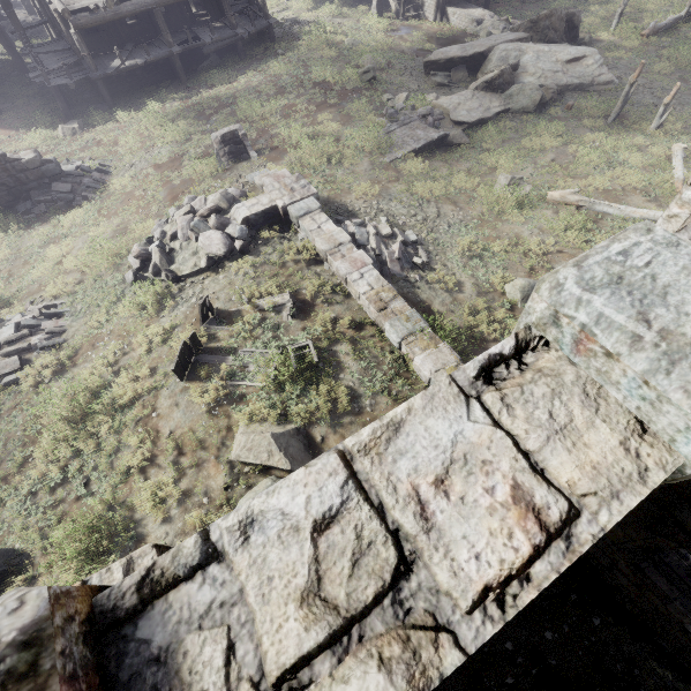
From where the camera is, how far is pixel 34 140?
768 inches

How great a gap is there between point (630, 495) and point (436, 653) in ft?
2.33

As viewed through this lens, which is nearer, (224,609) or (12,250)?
(224,609)

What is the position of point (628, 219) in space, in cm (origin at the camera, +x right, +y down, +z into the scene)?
(911, -406, 1162)

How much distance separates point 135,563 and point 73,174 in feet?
66.7

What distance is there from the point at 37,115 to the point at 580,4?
3933 centimetres

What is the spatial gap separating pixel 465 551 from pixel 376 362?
7659 millimetres

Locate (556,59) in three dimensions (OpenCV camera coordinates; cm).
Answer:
(1097, -1487, 1863)

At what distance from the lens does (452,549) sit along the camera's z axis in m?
1.03

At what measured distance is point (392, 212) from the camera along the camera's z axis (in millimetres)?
12476

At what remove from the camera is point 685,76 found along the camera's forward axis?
63.3ft

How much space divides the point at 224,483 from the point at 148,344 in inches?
183

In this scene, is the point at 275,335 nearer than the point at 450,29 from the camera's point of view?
Yes

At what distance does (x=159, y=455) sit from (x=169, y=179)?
12641 millimetres

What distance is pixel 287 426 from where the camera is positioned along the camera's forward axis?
7.65 m

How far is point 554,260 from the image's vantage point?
36.3 ft

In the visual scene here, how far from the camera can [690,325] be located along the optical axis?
114 cm

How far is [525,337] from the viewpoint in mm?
1381

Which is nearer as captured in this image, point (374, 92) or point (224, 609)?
point (224, 609)

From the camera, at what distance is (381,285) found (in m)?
9.31

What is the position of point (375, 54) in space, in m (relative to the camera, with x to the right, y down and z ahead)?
(1.75, -16.84, 20.97)

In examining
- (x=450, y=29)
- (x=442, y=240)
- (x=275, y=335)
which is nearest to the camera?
(x=275, y=335)

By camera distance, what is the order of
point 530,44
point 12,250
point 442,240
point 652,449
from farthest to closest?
1. point 530,44
2. point 12,250
3. point 442,240
4. point 652,449
